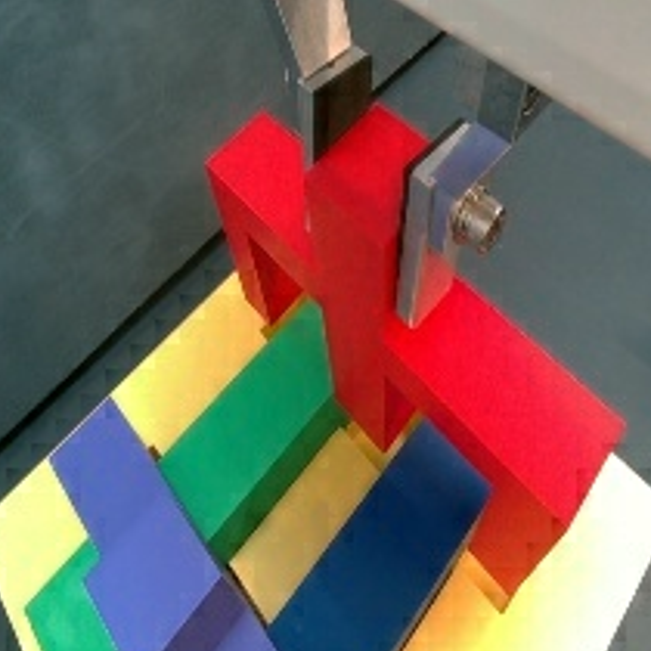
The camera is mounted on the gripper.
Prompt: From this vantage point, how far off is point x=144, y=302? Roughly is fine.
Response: Approx. 0.36m.

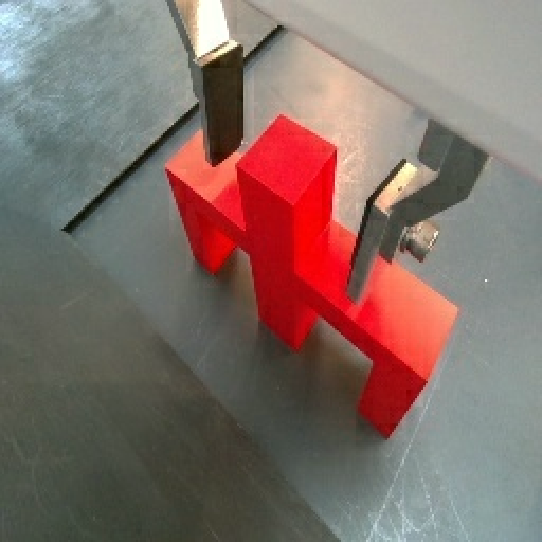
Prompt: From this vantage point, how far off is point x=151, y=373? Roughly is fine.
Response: Approx. 0.18m.

